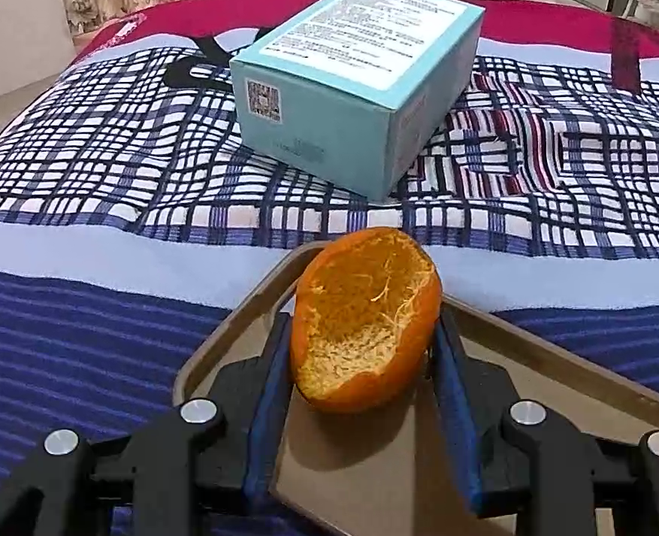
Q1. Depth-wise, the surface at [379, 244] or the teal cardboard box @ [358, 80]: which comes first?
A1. The surface at [379, 244]

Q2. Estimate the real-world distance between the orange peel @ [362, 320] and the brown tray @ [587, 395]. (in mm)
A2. 75 mm

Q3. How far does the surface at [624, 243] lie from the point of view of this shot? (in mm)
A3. 157 mm

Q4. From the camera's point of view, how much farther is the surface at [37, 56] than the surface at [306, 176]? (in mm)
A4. 1165 mm

